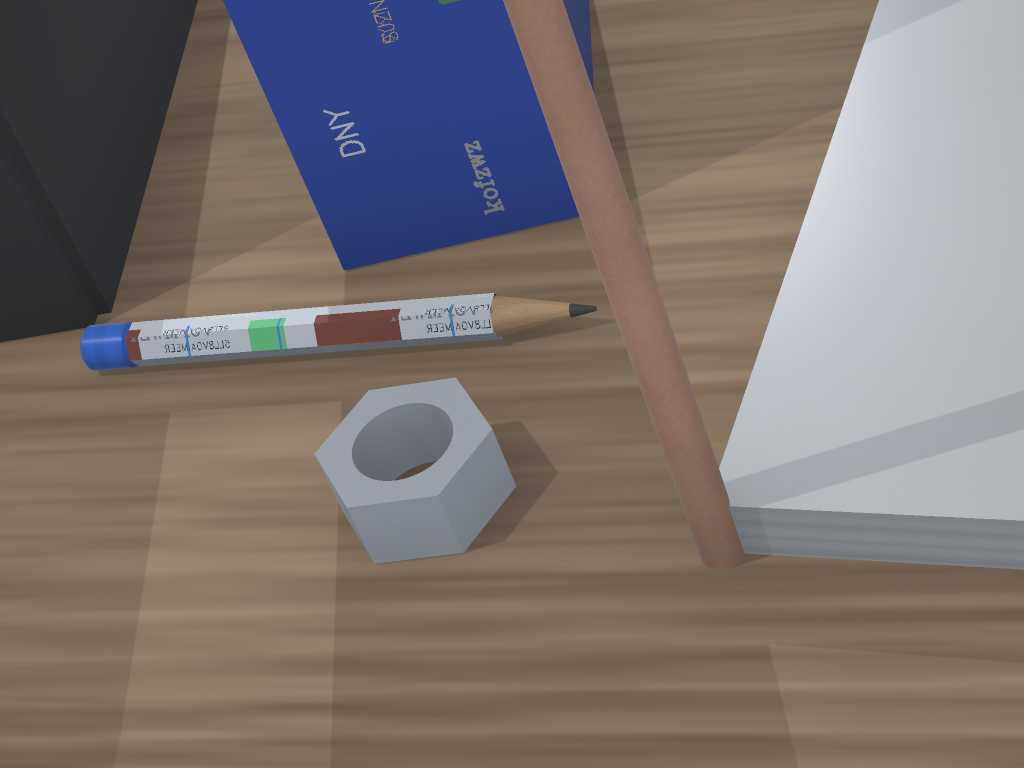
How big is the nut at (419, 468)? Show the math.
True size ≈ 3.3 cm
Edge pixels: (341, 508), (493, 432)
Size in pixels = √((493 − 341)² + (508 − 432)²) = 170 px
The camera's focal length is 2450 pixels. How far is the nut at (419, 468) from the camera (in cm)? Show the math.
Distance from the camera = focal length × true size / size in pixels = 2450 × 3.3 / 170 = 47.6 cm
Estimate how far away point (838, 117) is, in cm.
54.0
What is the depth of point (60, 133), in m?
0.552
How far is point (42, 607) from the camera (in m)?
0.501
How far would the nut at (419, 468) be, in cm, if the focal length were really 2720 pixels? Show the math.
Distance from the camera = focal length × true size / size in pixels = 2720 × 3.3 / 170 = 52.8 cm
